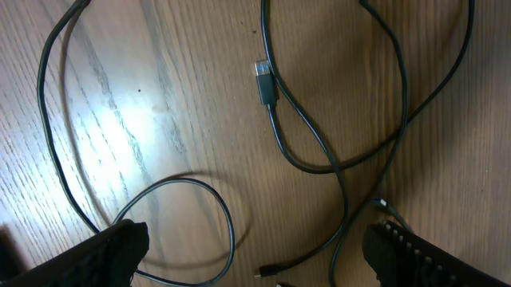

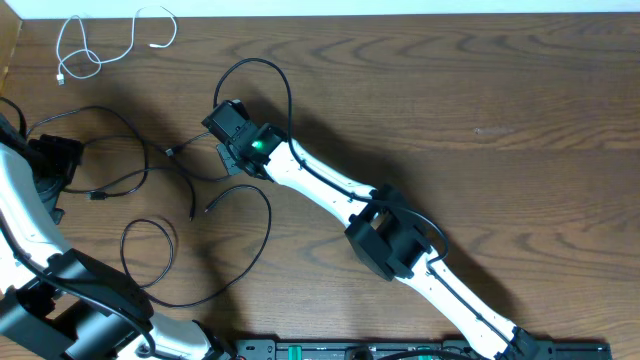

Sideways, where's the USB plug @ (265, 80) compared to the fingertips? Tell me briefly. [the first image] Close to 0.8 cm to the right.
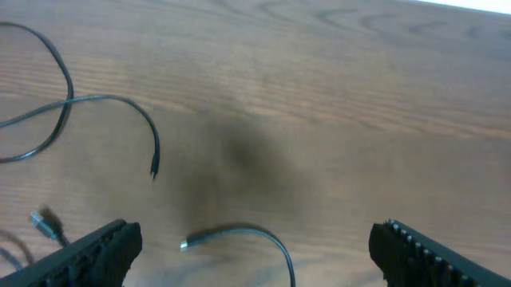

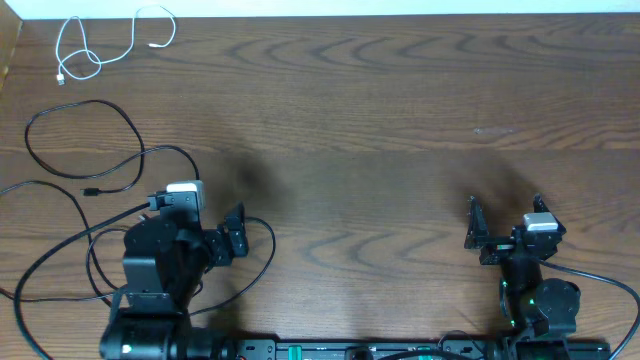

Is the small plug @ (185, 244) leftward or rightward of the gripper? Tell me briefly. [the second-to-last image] My answer: left.
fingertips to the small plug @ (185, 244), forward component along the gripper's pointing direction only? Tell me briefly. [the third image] 13.2 cm or so.
